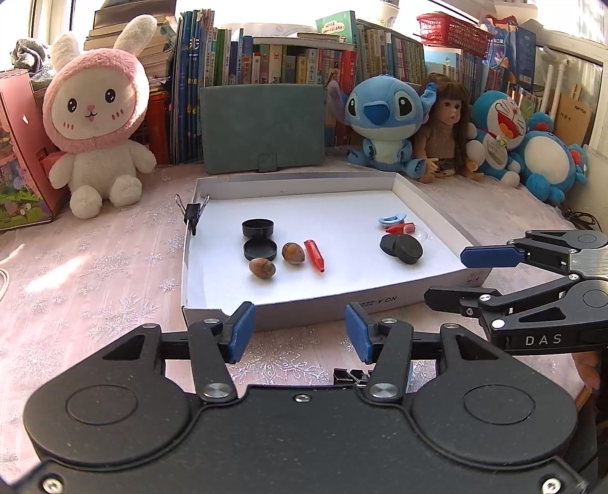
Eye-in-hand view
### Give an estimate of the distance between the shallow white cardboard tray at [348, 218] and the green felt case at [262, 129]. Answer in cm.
22.2 centimeters

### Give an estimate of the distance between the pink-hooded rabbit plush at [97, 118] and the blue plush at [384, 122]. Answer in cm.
44.6 centimeters

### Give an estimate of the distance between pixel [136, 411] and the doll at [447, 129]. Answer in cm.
64.5 centimeters

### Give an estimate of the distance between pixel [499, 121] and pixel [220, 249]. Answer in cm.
67.9 centimeters

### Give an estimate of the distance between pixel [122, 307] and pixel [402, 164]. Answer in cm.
49.6 centimeters

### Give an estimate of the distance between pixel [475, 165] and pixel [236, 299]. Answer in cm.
57.4 centimeters

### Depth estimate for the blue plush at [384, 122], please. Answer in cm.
44.8 centimeters

